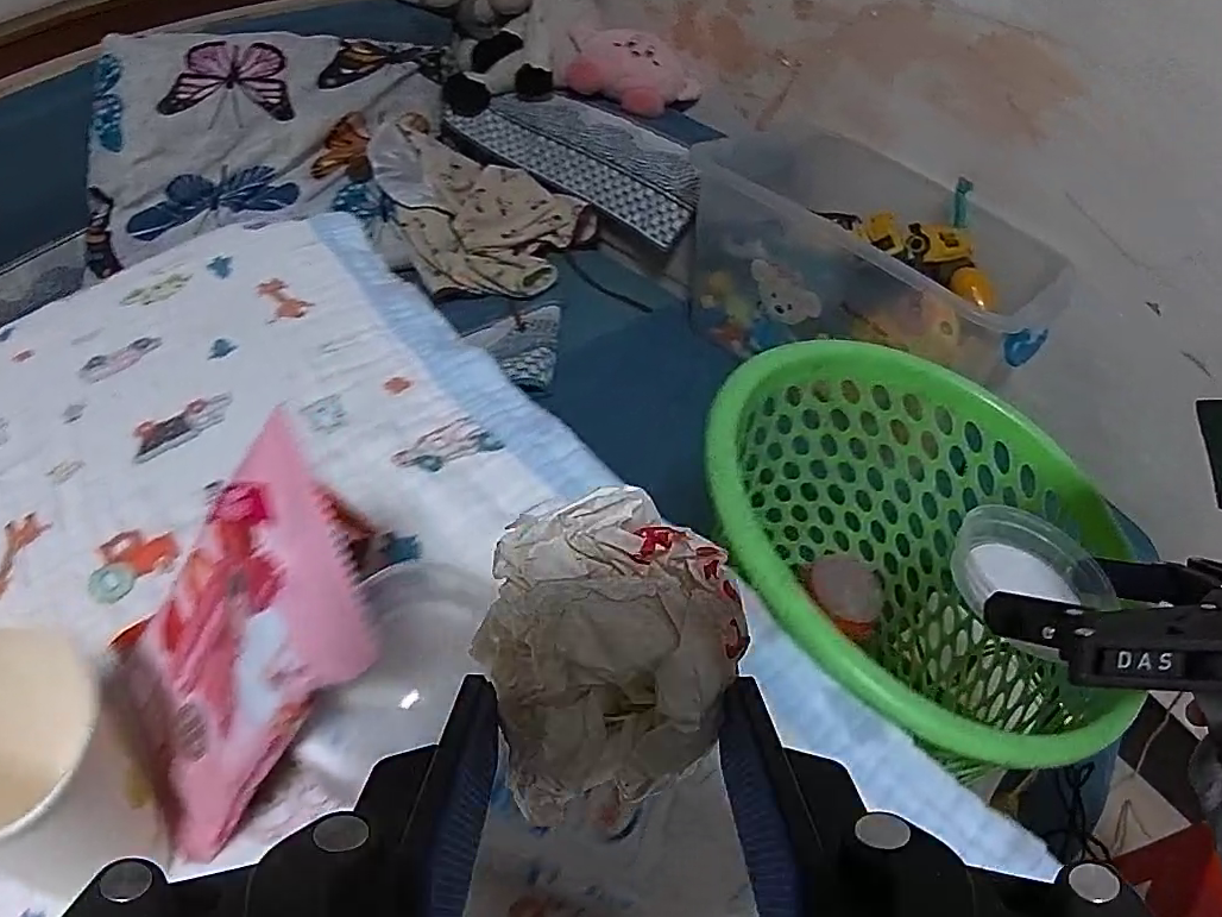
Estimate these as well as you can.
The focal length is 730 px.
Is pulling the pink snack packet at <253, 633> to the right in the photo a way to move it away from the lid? No.
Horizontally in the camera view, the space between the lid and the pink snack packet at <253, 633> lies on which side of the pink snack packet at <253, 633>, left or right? Right.
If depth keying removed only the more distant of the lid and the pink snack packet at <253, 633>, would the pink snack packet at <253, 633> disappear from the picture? No.
